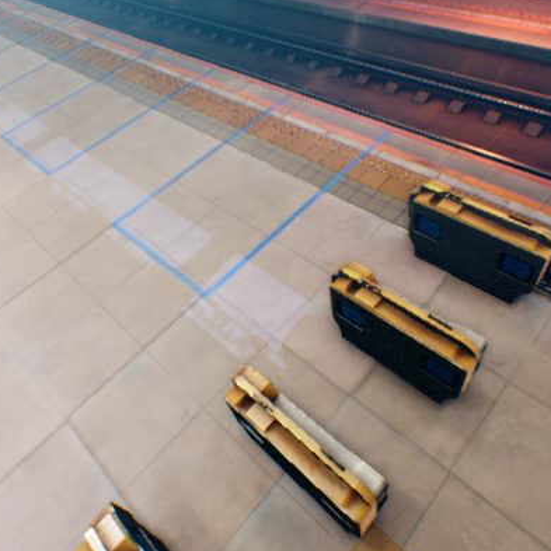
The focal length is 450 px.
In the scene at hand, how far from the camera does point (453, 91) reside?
11.9 metres

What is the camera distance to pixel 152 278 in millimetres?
8326

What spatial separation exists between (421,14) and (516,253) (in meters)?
10.2

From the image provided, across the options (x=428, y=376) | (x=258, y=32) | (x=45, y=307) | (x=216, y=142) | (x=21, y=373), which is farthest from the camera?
(x=258, y=32)

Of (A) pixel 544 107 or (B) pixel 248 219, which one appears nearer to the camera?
(B) pixel 248 219

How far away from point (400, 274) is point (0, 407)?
678 cm

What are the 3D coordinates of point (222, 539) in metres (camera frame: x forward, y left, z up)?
(5.61, 0.65, -3.16)

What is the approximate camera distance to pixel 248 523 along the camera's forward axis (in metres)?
5.67

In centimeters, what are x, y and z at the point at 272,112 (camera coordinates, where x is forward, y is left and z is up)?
(1104, 7, 412)

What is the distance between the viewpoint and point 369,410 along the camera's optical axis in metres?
6.25

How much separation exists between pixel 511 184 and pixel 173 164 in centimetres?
715

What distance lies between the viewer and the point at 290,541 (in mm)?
5482

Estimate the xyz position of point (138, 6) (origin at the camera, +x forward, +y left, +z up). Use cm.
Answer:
(1976, 629, 1236)

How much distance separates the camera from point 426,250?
732 cm

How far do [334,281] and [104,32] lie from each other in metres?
15.0

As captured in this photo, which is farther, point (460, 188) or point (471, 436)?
point (460, 188)

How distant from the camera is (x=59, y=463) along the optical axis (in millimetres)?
6497

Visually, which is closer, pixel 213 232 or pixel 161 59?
pixel 213 232

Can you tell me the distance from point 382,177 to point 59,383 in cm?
696

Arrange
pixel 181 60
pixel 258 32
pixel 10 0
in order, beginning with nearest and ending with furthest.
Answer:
pixel 181 60 → pixel 258 32 → pixel 10 0

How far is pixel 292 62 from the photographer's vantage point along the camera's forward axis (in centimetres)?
1478

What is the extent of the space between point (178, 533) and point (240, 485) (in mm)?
911

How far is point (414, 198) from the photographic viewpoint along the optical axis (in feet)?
23.2
